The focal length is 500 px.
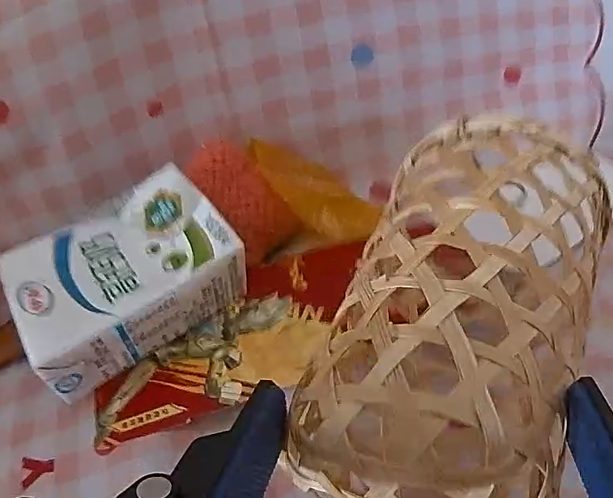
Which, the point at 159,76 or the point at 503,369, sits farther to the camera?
the point at 159,76

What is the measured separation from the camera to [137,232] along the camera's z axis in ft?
0.755

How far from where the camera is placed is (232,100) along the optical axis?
287mm

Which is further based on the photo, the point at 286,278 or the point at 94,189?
the point at 94,189

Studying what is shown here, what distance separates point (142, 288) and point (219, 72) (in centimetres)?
13.6

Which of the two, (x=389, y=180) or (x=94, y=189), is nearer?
(x=94, y=189)

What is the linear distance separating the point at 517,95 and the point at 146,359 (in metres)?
0.296

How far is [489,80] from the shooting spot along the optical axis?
31.7cm

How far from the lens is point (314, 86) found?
11.59 inches

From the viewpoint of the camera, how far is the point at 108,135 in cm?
26.7

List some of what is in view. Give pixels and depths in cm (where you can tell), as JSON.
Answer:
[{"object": "orange mesh sleeve", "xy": [240, 189]}, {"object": "milk carton", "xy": [126, 277], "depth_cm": 21.2}, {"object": "woven bamboo basket", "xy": [460, 325], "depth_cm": 10.7}]

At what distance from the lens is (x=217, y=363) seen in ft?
0.693

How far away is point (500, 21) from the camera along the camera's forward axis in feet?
0.968

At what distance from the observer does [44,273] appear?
209 millimetres

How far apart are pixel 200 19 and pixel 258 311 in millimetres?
160

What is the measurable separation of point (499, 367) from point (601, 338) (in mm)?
145

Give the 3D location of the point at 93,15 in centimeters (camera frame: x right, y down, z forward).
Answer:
(-11.9, -12.0, 22.8)

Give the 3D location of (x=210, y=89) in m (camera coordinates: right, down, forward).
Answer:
(-0.059, -0.092, 0.279)
